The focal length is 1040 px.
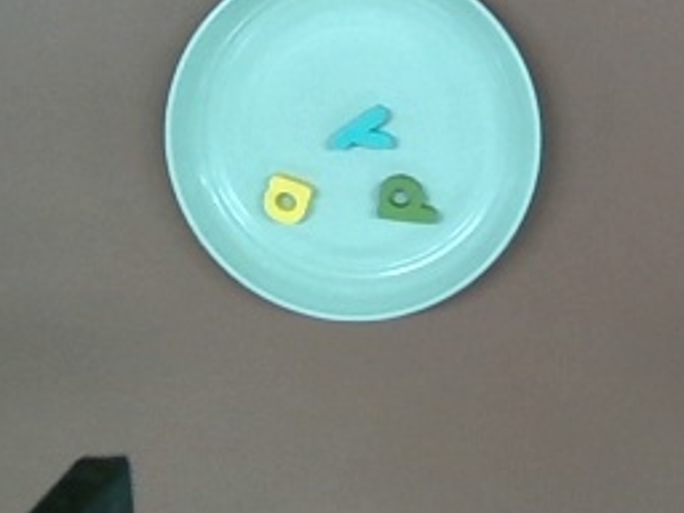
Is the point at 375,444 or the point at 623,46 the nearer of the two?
the point at 623,46

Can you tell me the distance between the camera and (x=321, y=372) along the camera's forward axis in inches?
24.35

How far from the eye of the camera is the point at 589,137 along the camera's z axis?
1.828ft

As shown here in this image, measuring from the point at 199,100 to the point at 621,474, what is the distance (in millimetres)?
323

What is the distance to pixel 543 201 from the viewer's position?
57.1 cm

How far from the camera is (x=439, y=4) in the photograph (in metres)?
0.535

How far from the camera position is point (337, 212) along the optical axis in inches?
23.02

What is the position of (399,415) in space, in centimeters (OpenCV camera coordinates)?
(3.5, 9.1, 62.0)

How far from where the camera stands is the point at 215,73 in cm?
56.4

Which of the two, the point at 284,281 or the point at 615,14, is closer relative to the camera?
the point at 615,14

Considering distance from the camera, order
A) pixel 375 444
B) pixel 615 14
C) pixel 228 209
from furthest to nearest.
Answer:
pixel 375 444 > pixel 228 209 > pixel 615 14

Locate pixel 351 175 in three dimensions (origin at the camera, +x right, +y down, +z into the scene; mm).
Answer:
(6, -45, 578)

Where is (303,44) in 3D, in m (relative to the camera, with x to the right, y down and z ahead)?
(-0.021, -0.115, 0.559)

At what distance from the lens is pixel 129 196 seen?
60.5cm

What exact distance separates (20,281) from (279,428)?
0.169 meters

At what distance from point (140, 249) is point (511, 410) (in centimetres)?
23.0

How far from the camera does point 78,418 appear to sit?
2.125 ft

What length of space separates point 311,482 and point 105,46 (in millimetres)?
276

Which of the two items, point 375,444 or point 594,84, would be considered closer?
point 594,84

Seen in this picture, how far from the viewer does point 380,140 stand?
0.567 m

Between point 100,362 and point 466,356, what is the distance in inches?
8.27

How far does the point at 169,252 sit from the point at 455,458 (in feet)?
0.665

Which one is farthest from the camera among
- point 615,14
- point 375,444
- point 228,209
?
point 375,444
